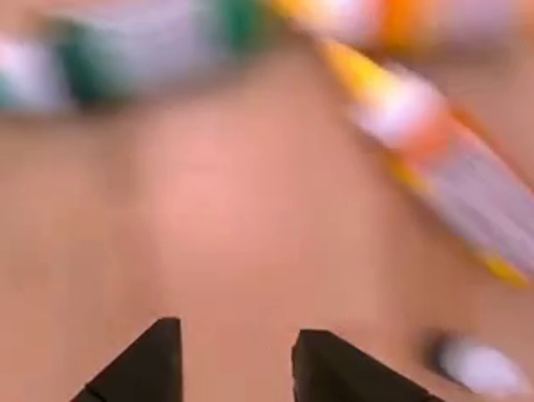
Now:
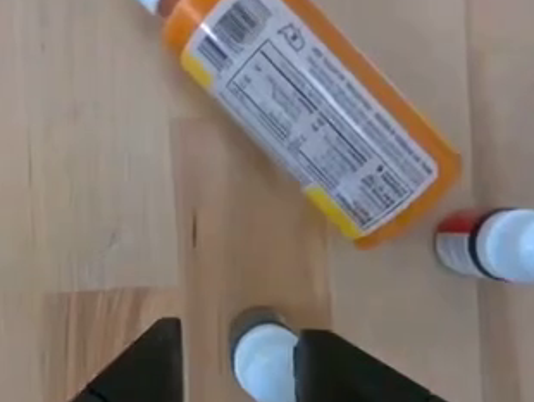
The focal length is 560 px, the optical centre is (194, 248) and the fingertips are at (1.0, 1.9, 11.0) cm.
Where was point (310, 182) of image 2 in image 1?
[492, 249]
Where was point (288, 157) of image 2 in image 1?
[478, 234]
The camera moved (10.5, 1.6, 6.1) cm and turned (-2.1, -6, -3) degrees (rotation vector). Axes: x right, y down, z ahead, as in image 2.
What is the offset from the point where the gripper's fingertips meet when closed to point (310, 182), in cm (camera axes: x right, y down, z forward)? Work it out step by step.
Match in image 1: (492, 249)
Lens distortion: small
Corrected for the turn = (492, 249) rotated by (2.1, 6, 3) degrees = (572, 246)
Shift in x = 572 − 310 = 262 px
Pixels from centre = 572 − 194 = 378 px
Depth = (focal length × move right − pixels from centre × move ahead) ÷ shift = (560 × 10.5 − 378 × 6.1) ÷ 262 = (5880 − 2305.8) ÷ 262 = 3574.2 ÷ 262 = 13.6 cm
Right of the camera = (x − centre x) × depth ÷ focal length = (310 − 194) × 13.6 ÷ 560 = 2.8 cm
Down from the camera = (y − centre y) × depth ÷ focal length = (182 − 248) × 13.6 ÷ 560 = -1.6 cm
From the fingertips = (right, down, depth) − fingertips = (2.8, -1.6, 13.6) − (1.0, 1.9, 11.0) = (1.8, -3.5, 2.6) cm
Is that point where the fingertips would close? no
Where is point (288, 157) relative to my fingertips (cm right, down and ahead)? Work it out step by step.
Match in image 1: (478, 234)
Lens distortion: small
Corrected for the turn = (478, 234) rotated by (2.1, 6, 3) degrees = (557, 229)
Shift in x = 557 − 288 = 269 px
Pixels from centre = 557 − 194 = 363 px
Depth = (focal length × move right − pixels from centre × move ahead) ÷ shift = (560 × 10.5 − 363 × 6.1) ÷ 269 = (5880 − 2214.3) ÷ 269 = 3665.7 ÷ 269 = 13.6 cm
Right of the camera = (x − centre x) × depth ÷ focal length = (288 − 194) × 13.6 ÷ 560 = 2.3 cm
Down from the camera = (y − centre y) × depth ÷ focal length = (157 − 248) × 13.6 ÷ 560 = -2.2 cm
From the fingertips = (right, down, depth) − fingertips = (2.3, -2.2, 13.6) − (1.0, 1.9, 11.0) = (1.3, -4.1, 2.6) cm
Is that point where the fingertips would close? no
